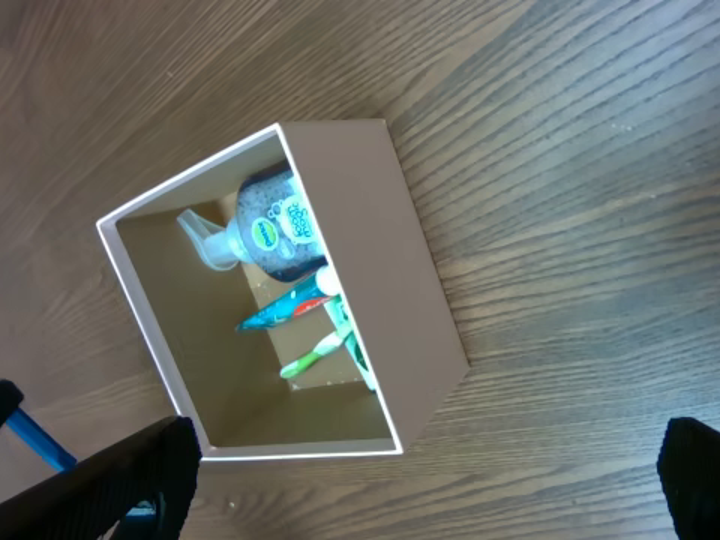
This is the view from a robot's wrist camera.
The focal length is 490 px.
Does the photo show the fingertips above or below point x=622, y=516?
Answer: above
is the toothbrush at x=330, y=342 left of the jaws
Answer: yes
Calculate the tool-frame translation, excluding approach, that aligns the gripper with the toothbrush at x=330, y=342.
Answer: left: 2.8 inches / down: 5.4 inches
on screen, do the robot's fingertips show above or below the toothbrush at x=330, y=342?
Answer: below
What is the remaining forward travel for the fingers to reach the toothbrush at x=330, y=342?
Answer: approx. 9.7 inches
